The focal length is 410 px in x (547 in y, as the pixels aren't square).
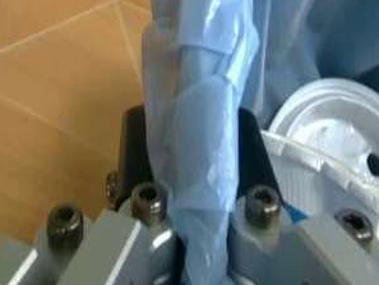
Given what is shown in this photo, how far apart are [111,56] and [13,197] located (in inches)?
6.33

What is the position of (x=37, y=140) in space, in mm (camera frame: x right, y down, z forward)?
(-168, -2, 442)

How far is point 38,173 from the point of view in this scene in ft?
1.42

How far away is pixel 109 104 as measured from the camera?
459 millimetres

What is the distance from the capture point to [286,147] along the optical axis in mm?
222

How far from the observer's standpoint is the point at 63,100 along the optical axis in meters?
0.46

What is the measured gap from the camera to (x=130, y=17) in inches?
19.37

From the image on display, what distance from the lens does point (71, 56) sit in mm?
473

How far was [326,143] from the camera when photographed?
237 millimetres

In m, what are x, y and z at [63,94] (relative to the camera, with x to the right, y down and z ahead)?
(-0.145, -0.042, 0.459)

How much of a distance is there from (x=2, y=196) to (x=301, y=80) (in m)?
0.32

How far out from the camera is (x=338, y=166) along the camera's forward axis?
21.4cm

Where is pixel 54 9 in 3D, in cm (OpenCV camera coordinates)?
(-16.8, -12.3, 49.0)

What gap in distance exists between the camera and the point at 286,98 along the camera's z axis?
0.799 ft
